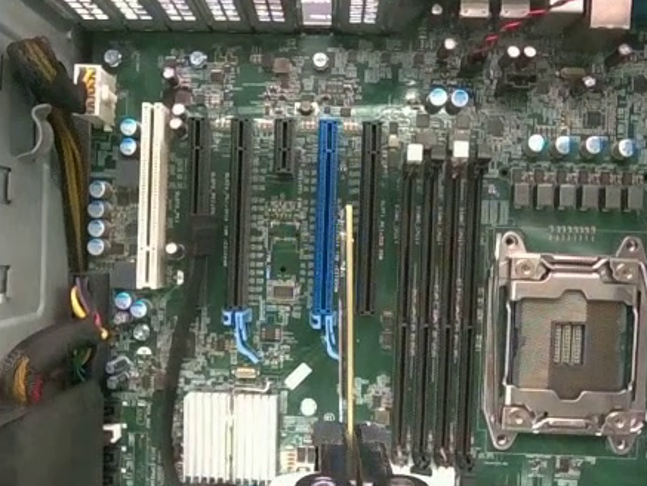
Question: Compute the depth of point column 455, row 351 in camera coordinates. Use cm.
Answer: 27.5 cm

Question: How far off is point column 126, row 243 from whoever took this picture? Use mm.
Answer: 279 mm

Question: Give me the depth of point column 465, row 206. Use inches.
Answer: 10.9 in

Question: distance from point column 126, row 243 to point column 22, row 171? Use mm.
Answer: 60 mm

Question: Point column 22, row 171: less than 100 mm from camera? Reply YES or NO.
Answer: NO

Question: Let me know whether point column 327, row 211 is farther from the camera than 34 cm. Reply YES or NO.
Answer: NO

